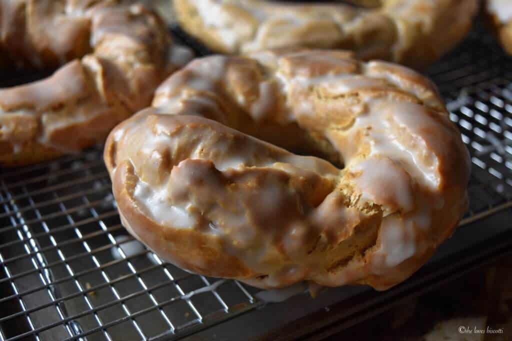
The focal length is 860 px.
Measured along its longest side, the baked dough ring @ 283,188 is about 13.0 cm.
The distance between the lens and the baked dough ring @ 283,188 is 30.0 cm.
